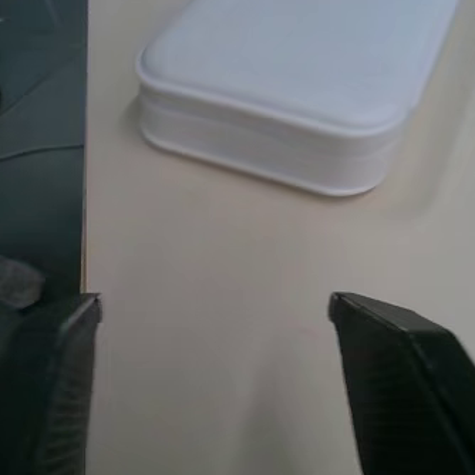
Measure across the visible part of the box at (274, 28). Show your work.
Real size: about 8.5 cm
Opposite edges: (187, 4), (429, 73)
Size in the image = sqrt((429 - 187)^2 + (73 - 4)^2) = 252 px
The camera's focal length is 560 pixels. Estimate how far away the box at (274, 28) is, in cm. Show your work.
Depth = focal length * real size / size in the image = 560 * 8.5 / 252 = 18.9 cm
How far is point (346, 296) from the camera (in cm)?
10.5
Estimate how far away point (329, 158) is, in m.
0.17
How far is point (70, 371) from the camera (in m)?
0.07
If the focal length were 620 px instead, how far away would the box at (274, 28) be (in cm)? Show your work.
Depth = focal length * real size / size in the image = 620 * 8.5 / 252 = 20.9 cm
